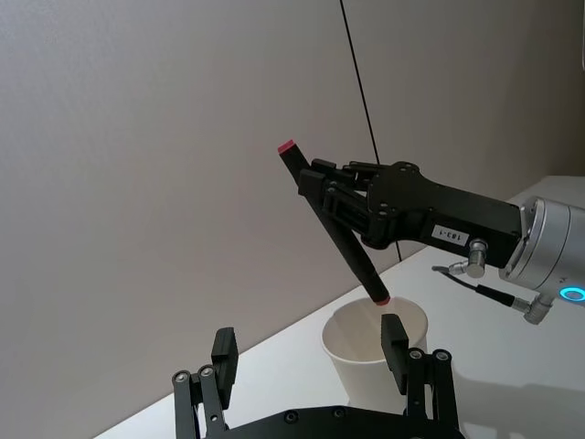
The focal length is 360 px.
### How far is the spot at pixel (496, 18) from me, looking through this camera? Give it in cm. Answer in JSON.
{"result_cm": 64.2}

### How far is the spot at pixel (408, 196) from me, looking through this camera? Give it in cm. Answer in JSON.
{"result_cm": 23.2}

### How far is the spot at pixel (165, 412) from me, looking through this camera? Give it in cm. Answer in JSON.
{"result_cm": 44.6}

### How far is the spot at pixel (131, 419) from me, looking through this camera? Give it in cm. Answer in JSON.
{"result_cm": 45.4}

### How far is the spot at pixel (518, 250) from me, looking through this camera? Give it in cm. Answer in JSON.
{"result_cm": 21.4}

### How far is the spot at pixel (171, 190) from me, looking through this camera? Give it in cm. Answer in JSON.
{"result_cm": 44.7}

